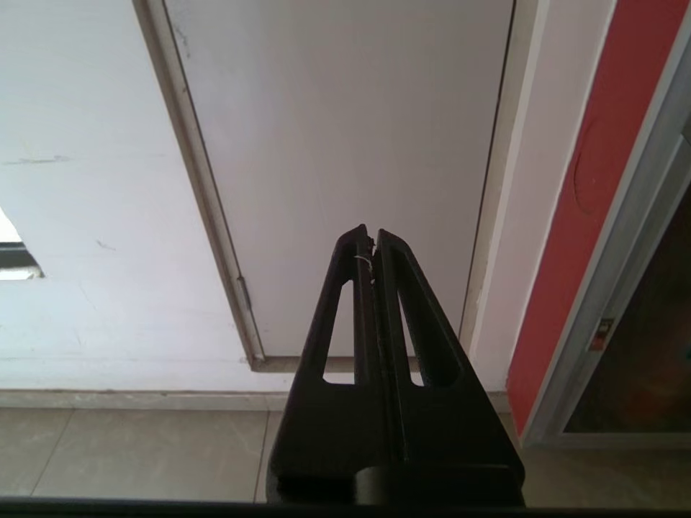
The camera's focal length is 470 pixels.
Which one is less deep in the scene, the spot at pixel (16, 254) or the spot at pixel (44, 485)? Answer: the spot at pixel (16, 254)
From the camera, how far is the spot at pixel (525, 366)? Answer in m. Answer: 1.029 metres
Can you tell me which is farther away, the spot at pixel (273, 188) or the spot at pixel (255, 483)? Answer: the spot at pixel (255, 483)
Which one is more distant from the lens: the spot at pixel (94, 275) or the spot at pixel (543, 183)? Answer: the spot at pixel (94, 275)
